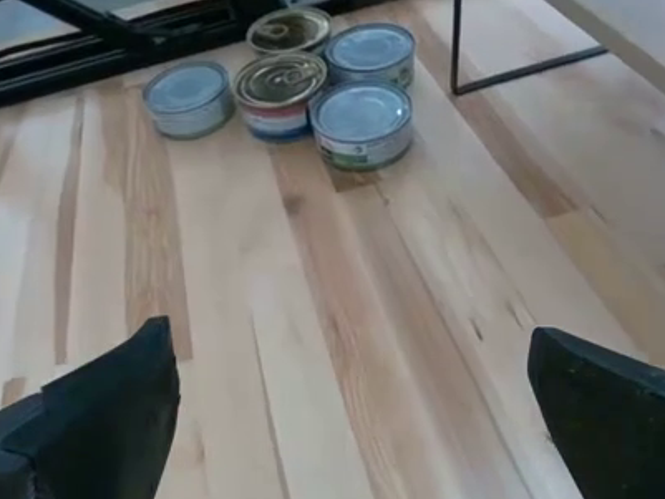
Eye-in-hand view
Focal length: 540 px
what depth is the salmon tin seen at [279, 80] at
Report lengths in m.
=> 0.487
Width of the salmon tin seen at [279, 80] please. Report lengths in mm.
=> 71
